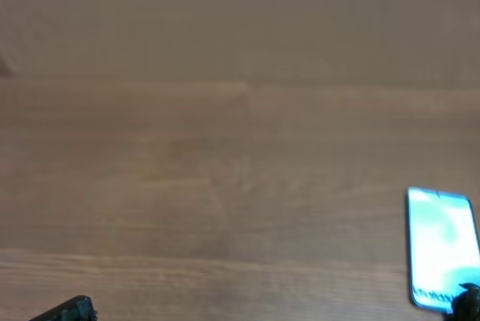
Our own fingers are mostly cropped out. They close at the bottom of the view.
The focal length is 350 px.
Operator: 6 inches forward along the gripper axis — would that still leave it short of the phone? Return a boolean.
Robot: true
Operator: how far is the phone off the gripper centerline, left or right (inches)? Use a full sentence.
Robot: In the left-right direction, the phone is displaced from the claw by 7.8 inches to the right.
